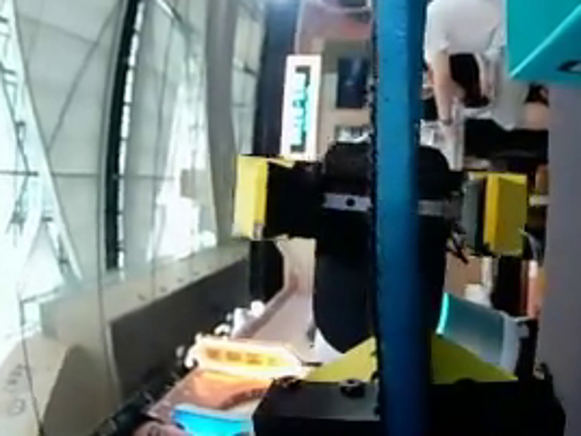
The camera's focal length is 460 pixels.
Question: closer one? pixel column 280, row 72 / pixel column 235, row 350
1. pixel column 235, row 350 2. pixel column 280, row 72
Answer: 1

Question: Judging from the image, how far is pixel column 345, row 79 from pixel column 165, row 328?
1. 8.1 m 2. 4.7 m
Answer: 2

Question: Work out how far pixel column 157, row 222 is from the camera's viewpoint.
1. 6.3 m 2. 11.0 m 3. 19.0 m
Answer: 1

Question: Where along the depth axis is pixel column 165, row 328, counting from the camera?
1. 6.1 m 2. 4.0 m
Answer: 1

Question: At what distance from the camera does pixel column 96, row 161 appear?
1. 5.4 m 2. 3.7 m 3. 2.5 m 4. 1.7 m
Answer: 1

